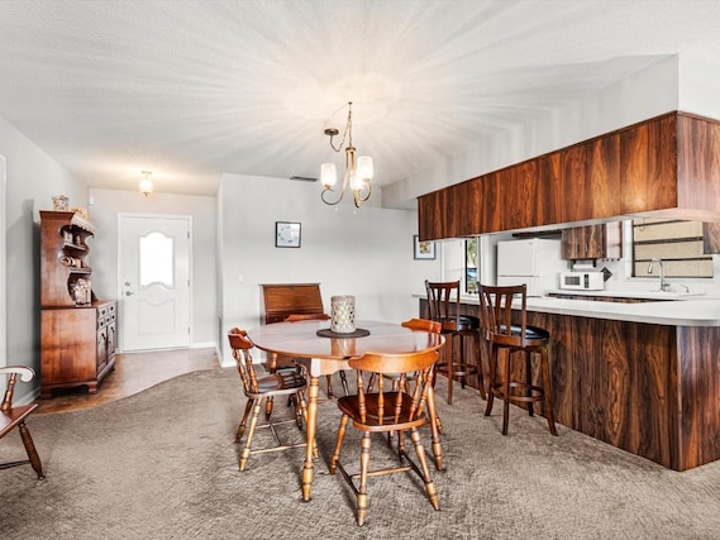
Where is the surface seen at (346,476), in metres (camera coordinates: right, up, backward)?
(-0.07, -1.07, -2.08)

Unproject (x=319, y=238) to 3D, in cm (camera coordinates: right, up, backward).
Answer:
(-56, 44, -549)

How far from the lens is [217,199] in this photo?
6178mm

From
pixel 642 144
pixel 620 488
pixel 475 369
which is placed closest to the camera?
pixel 620 488

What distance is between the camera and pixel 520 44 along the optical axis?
222cm

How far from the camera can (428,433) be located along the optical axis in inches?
111

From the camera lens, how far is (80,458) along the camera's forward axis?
244 cm

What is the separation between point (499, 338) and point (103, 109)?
337 centimetres

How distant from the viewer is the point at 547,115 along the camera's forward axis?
327 centimetres

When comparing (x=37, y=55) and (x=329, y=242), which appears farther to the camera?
(x=329, y=242)

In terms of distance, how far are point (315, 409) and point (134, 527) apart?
95cm

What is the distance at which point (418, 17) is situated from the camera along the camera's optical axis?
77.3 inches

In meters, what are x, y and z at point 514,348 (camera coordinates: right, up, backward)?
(1.06, -0.54, -2.81)

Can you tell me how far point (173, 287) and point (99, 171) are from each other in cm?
196

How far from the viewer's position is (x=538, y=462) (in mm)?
2412

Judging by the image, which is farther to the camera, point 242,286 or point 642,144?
point 242,286

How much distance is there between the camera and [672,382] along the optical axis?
236cm

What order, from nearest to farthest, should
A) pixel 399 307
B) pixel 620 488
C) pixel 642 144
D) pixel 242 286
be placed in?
pixel 620 488
pixel 642 144
pixel 242 286
pixel 399 307

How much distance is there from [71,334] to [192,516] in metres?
2.71

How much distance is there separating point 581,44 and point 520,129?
127cm

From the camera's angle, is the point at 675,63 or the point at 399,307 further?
the point at 399,307

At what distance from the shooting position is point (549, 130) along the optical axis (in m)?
3.26

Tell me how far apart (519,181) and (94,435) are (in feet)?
12.9
